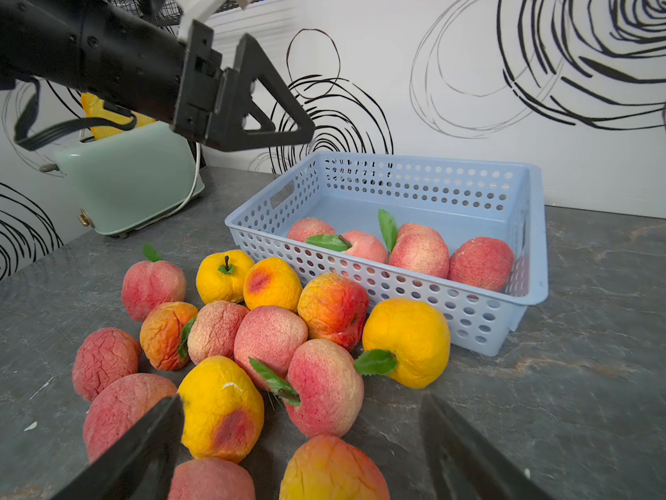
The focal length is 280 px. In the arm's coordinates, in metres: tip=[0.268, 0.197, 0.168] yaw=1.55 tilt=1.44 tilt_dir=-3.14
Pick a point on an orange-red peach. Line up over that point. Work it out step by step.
Orange-red peach: at (331, 470)
Going straight down, the gripper lands: below the picture
Offset right in the picture ≈ 0.000 m
Offset up in the picture ≈ 0.017 m
Picture right, in the arm's axes = (cos(yaw), sin(yaw)) = (cos(1.55), sin(1.55)) = (0.021, 1.000)
Picture up, in the arm's axes = (-sin(yaw), cos(yaw)) = (-1.000, 0.021)
Move = offset right * picture right + offset up * picture up = 0.000 * (0.021, 1.000) + 0.017 * (-1.000, 0.021) = (-0.017, 0.000) m
New position = tip + move = (0.268, 0.197) + (-0.017, 0.000) = (0.251, 0.197) m
Length of the move = sqrt((-0.017)^2 + 0.000^2) = 0.017 m
Lined up before moving (within 0.02 m)? 0.017 < 0.02, so yes
